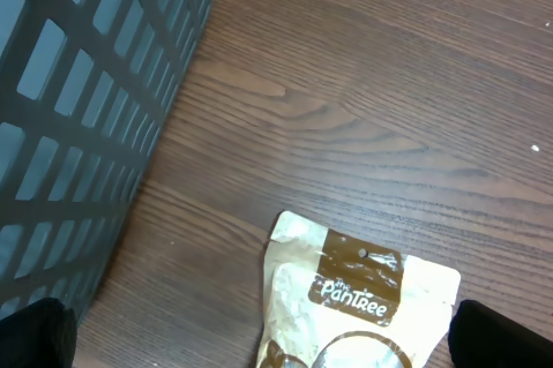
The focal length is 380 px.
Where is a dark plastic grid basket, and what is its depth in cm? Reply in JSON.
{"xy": [34, 67], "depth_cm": 13.0}
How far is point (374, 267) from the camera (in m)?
0.310
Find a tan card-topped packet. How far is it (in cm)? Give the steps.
Location: (359, 299)
Edge pixels: (263, 302), (435, 345)
Size in pixels = sqrt((435 - 263)^2 + (345 - 302)^2) = 177 px
Real size: about 14.3 cm
Depth = focal length * real size / size in pixels = 380 * 14.3 / 177 = 30.7 cm
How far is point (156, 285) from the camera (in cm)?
32.6
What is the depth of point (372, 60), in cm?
33.0
